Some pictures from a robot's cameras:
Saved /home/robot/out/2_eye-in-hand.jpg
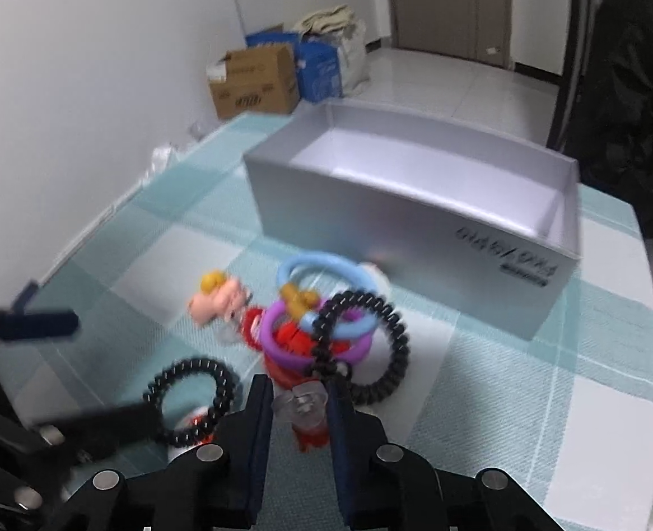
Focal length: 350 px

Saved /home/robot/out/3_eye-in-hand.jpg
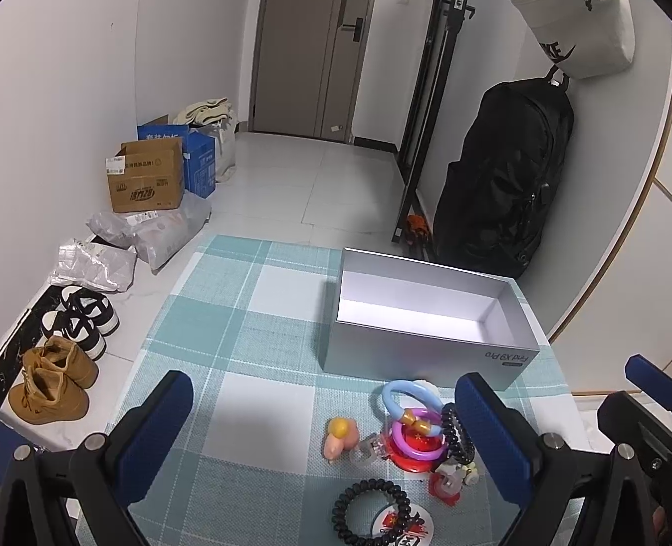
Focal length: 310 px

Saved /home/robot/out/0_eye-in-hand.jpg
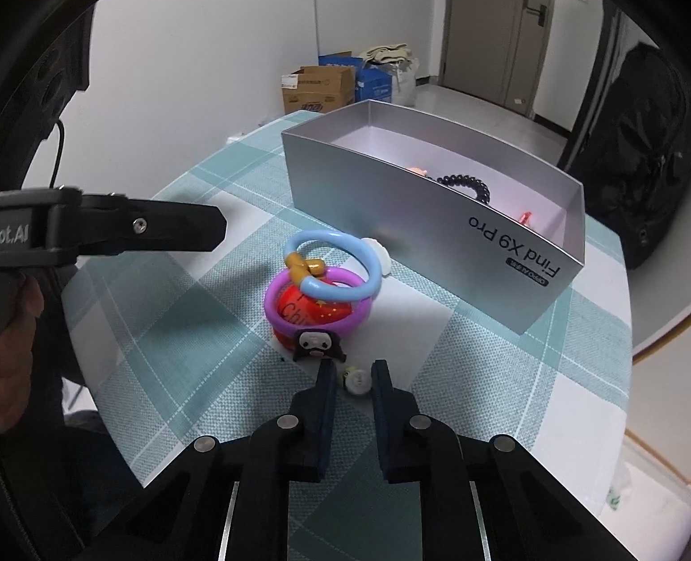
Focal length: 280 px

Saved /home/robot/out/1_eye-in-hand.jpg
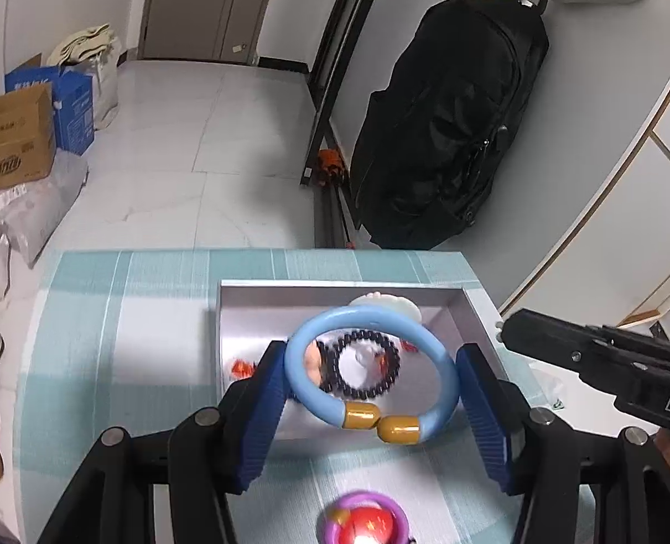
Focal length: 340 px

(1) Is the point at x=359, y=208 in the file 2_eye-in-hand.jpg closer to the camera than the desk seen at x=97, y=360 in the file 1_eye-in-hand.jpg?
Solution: yes
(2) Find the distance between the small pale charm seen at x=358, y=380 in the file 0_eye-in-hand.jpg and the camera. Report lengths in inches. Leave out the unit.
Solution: 4.7
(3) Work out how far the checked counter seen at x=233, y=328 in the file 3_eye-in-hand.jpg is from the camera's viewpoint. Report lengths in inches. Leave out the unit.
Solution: 10.5
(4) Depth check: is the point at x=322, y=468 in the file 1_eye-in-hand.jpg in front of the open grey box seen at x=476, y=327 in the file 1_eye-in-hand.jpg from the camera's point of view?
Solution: yes
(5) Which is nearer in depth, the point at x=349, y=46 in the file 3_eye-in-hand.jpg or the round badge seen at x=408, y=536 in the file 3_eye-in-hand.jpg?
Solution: round badge seen at x=408, y=536 in the file 3_eye-in-hand.jpg
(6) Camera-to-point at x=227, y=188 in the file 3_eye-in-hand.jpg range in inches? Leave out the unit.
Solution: 57.3
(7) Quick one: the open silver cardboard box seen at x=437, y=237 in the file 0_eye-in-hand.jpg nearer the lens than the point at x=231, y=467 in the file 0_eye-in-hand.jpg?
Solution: no
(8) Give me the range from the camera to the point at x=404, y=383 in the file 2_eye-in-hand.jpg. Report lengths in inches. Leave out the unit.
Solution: 6.1
